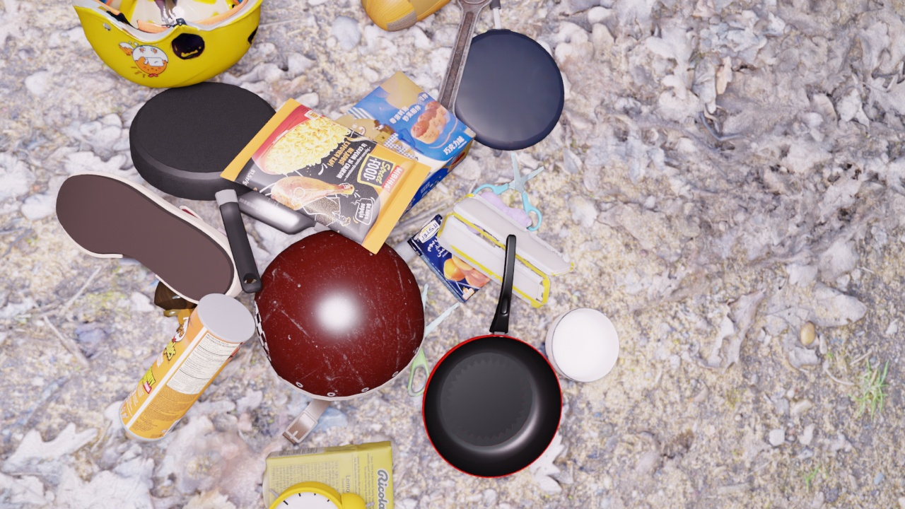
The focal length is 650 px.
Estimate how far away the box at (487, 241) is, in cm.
96.8
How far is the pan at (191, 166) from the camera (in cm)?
85.1
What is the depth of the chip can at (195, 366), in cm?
83.1
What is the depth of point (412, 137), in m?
0.90
